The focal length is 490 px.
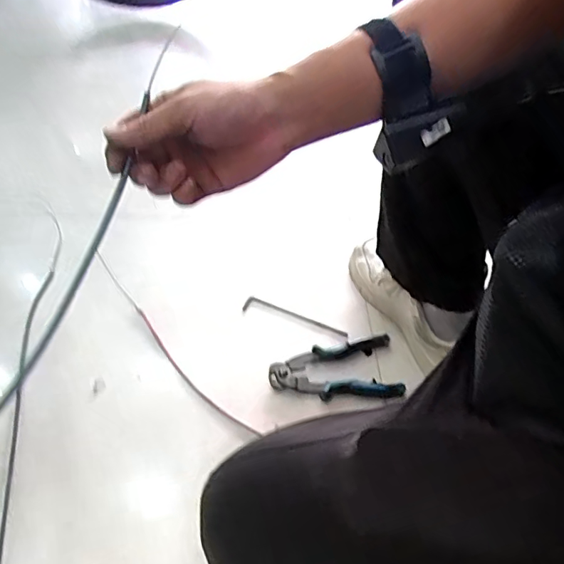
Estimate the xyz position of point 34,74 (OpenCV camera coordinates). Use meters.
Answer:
(-0.558, -0.468, 1.114)

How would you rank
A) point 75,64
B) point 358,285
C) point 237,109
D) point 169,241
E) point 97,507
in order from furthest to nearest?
point 75,64 > point 358,285 > point 169,241 > point 97,507 > point 237,109

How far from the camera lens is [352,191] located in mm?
726

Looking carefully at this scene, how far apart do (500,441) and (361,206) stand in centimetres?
46.8

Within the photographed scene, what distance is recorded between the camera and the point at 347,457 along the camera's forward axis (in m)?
0.384

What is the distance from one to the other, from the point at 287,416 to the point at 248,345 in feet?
0.616

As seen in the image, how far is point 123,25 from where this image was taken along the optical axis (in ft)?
4.376

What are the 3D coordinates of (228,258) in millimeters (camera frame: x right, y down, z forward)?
(-82, -35, 753)

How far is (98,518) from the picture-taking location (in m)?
0.587

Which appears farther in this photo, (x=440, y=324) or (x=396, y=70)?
(x=440, y=324)

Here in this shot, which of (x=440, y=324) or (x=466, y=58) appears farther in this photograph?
(x=440, y=324)

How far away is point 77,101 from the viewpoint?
49.15 inches

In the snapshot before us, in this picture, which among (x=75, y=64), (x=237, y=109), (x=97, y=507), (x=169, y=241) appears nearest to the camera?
(x=237, y=109)

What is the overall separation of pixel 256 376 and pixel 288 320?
0.414ft

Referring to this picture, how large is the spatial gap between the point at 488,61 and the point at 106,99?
1.114m

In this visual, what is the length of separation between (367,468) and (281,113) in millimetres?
270

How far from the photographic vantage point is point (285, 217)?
2.393 feet

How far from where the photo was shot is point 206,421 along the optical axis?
2.161ft

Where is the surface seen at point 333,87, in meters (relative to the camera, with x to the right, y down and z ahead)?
(0.037, -0.140, 0.355)

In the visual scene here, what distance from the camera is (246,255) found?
0.761 m

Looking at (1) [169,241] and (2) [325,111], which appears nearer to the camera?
(2) [325,111]

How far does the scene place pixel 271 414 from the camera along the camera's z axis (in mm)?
649

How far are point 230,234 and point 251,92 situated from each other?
0.396 meters
